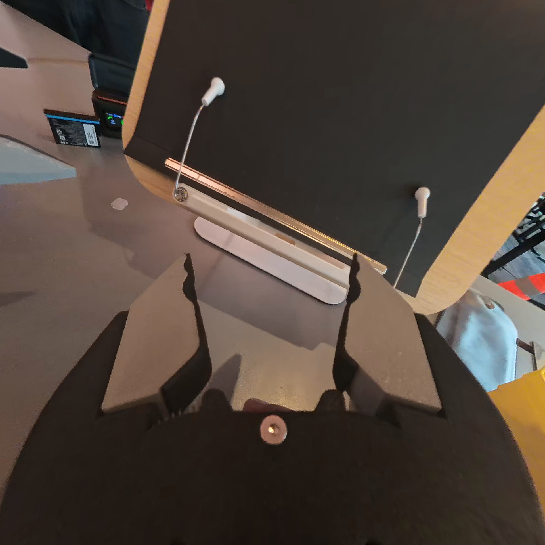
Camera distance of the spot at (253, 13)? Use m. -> 0.17
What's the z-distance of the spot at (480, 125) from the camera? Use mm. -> 178
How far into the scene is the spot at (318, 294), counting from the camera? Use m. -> 0.30
